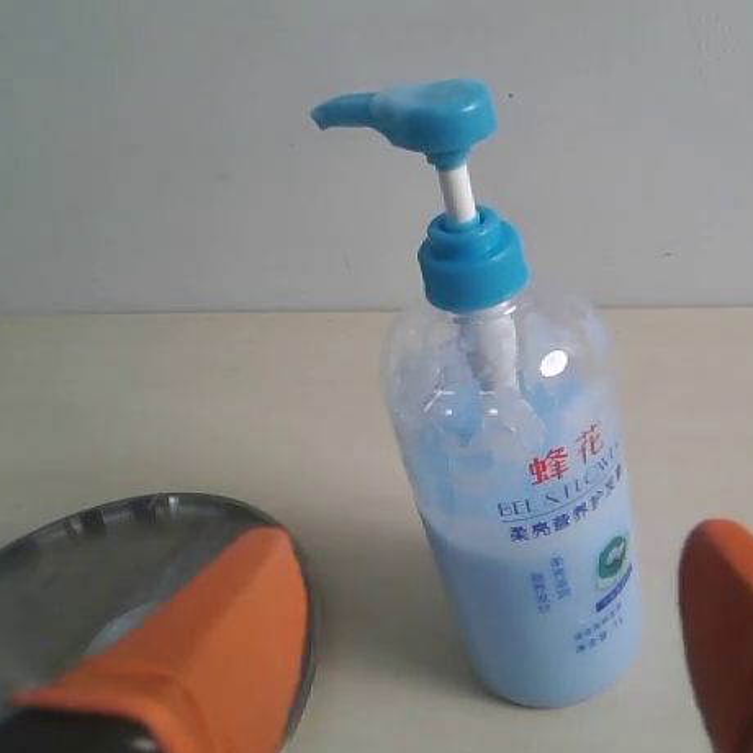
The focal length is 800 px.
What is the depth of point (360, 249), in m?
0.620
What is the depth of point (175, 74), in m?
0.570
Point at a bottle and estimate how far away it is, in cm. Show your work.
Pixel: (511, 410)
Edge pixels: (389, 417), (611, 360)
Span in pixels = √((611 - 389)² + (417 - 360)²) = 229 px
Actual span ≈ 8.2 cm
Depth = focal length × actual span / span in pixels = 800 × 8.2 / 229 = 28.6 cm
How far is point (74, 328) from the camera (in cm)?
72.5
